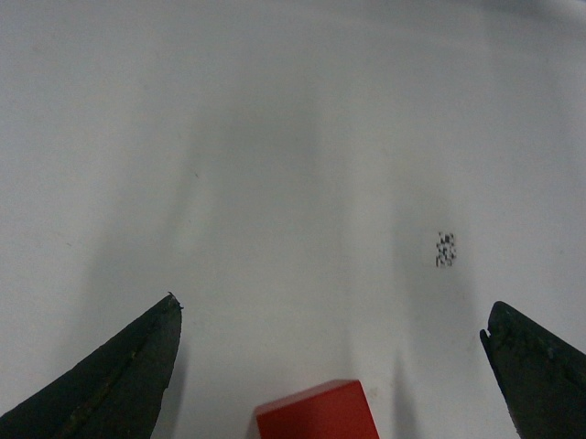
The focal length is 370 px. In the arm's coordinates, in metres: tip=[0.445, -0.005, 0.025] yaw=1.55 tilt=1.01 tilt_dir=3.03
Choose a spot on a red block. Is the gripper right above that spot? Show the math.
Red block: pixel (318, 412)
Where the gripper would land: (303, 344)
Offset right in the picture ≈ 0.003 m
Offset up in the picture ≈ -0.026 m
Picture right, in the arm's axes = (cos(yaw), sin(yaw)) = (cos(1.55), sin(1.55)) = (0.021, 1.000)
Picture up, in the arm's axes = (-sin(yaw), cos(yaw)) = (-1.000, 0.021)
Move = offset right * picture right + offset up * picture up = 0.003 * (0.021, 1.000) + (-0.026) * (-1.000, 0.021) = (0.026, 0.002) m
Goal = tip + move = (0.445, -0.005) + (0.026, 0.002) = (0.471, -0.003) m
Distance to move = sqrt(0.026^2 + 0.002^2) = 0.026 m
Lined up (within 0.02 m)? 0.026 >= 0.02, so no
